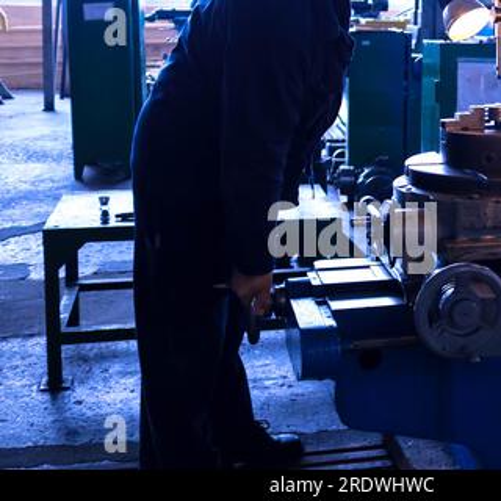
> how long is the thing, the dark work trousers near x=183, y=302
1.01 m
> Which object lies further away from the lens, the worker's shoe near x=270, y=450 or the dark work trousers near x=183, y=302?
the worker's shoe
> what is distance of the wooden plank near x=345, y=457 to the camera
4.57 m
